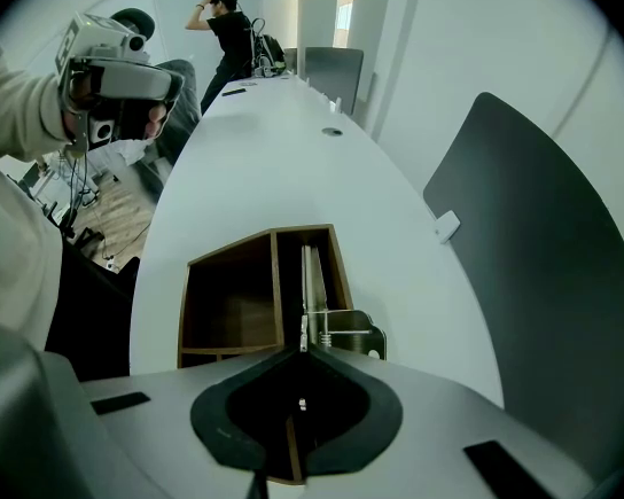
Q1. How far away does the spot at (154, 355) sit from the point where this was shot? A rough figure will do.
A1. About 171 millimeters.

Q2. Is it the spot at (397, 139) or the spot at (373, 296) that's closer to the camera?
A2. The spot at (373, 296).

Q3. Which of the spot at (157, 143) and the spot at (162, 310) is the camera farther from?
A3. The spot at (157, 143).

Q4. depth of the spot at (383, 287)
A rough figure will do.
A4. About 253 millimeters.

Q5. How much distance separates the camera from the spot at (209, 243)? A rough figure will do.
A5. About 270 millimeters.

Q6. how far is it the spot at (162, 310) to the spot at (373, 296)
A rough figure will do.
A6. About 328 millimeters.

